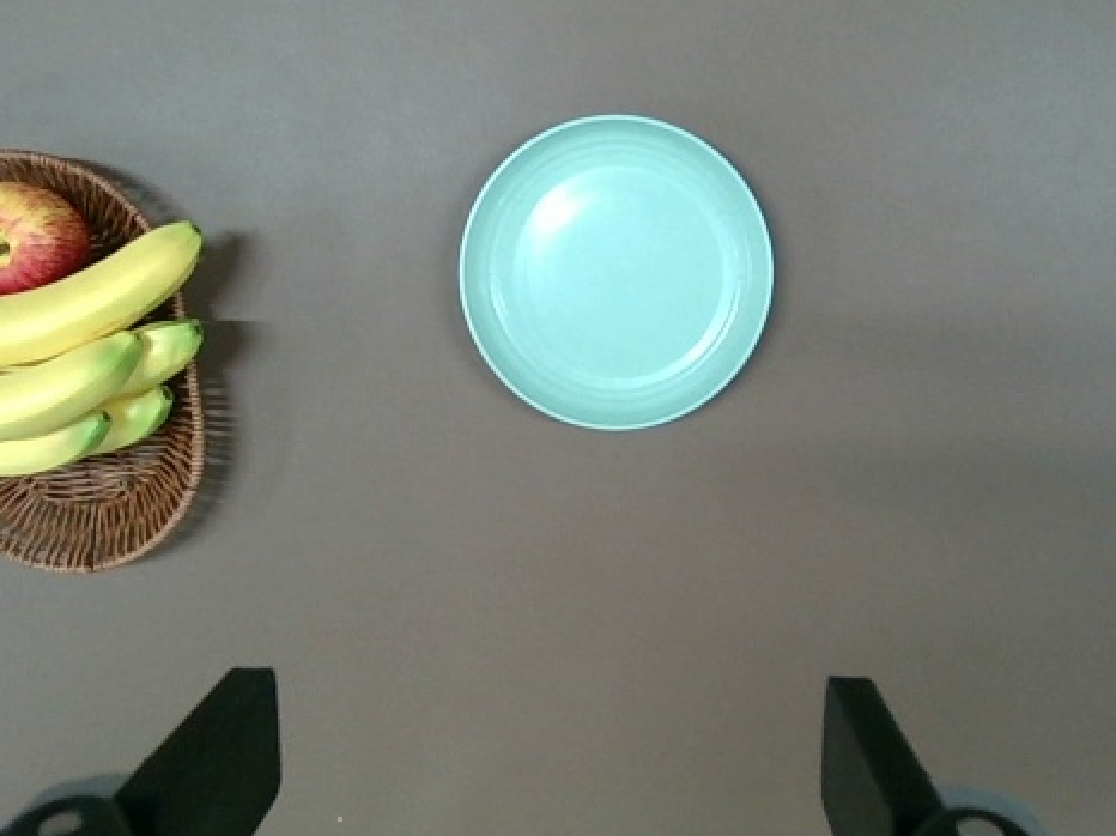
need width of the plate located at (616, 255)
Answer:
19.7 cm
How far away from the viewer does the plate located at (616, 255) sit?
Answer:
60.5 cm
